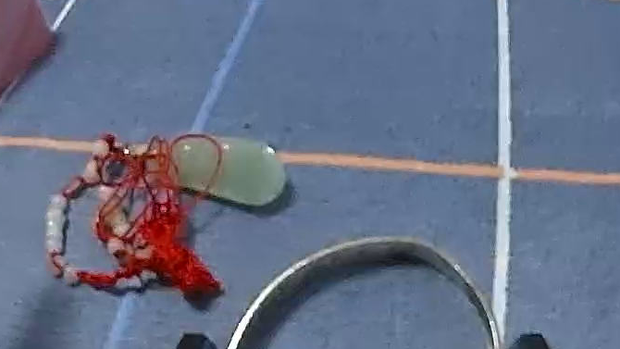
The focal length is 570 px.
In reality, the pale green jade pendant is 18 millimetres wide.
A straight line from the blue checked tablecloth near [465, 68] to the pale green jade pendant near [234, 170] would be 80 millimetres long.
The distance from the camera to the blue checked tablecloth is 176 millimetres.
